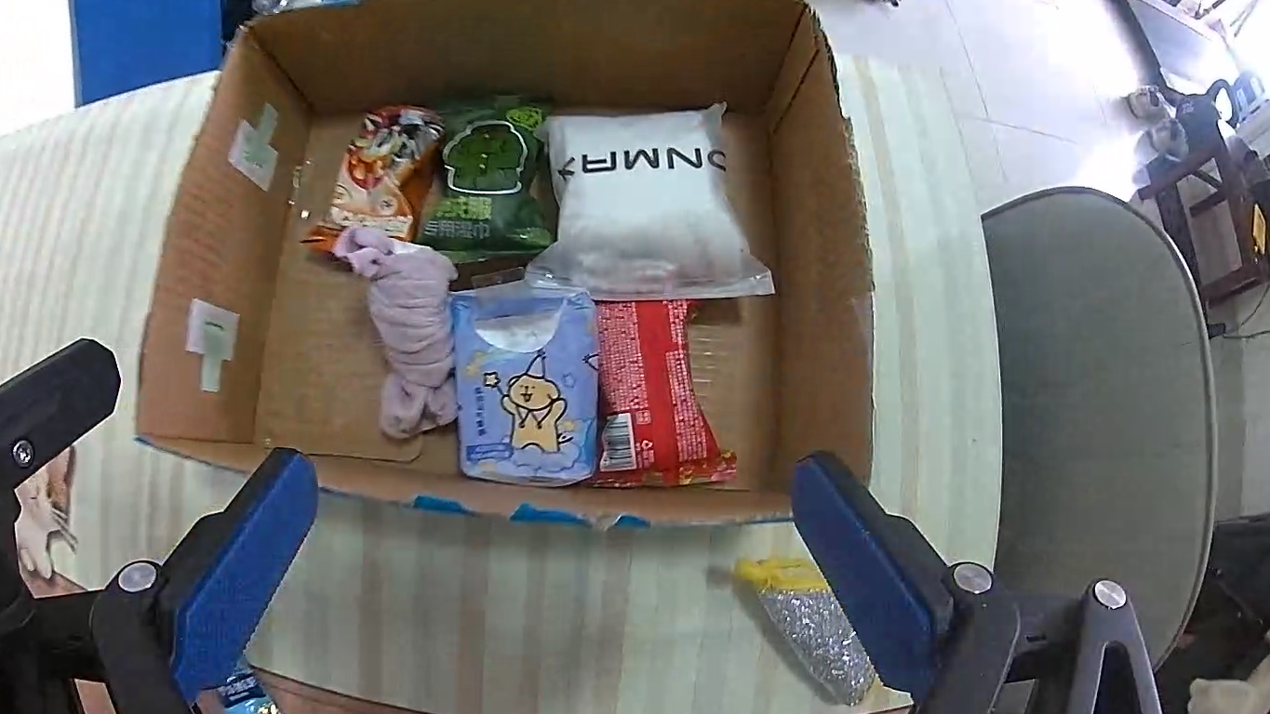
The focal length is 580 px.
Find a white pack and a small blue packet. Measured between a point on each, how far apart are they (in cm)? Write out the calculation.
White pack: pixel (647, 226), depth ~ 28.7 cm
Small blue packet: pixel (522, 344), depth ~ 28.6 cm
Difference in the image plane ~ 8.6 cm
Depth difference = 28.7 - 28.6 = 0.1 cm
Straight-line distance = sqrt(difference in the image plane**2 + depth difference**2) = sqrt(8.6**2 + 0.1**2) = 8.6 cm
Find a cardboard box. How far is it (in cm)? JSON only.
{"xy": [259, 318], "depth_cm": 33.3}
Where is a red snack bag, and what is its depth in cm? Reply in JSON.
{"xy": [657, 436], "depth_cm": 27.8}
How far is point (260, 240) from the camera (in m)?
0.334
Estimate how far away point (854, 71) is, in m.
0.374
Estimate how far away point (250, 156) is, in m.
0.319
